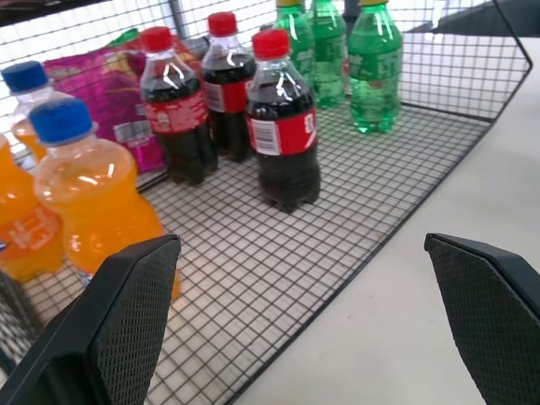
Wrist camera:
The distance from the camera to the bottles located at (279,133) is 0.316 m.
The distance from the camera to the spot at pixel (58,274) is 0.322 m.
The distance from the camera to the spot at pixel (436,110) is 0.490 m.
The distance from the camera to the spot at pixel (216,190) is 0.400 m.
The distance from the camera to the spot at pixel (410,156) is 0.411 m.
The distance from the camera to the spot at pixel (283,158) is 0.328 m.
